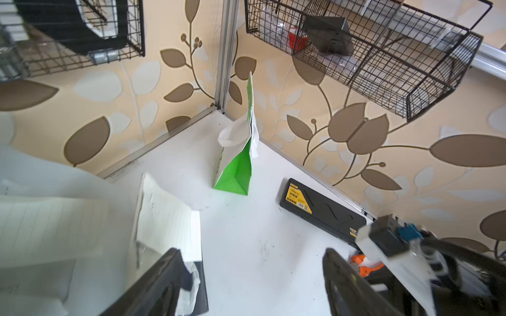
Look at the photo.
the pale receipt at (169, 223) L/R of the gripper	left
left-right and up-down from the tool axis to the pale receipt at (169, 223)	left by 10.2 centimetres / down by 7.8 centimetres
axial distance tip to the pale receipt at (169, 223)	9.8 centimetres
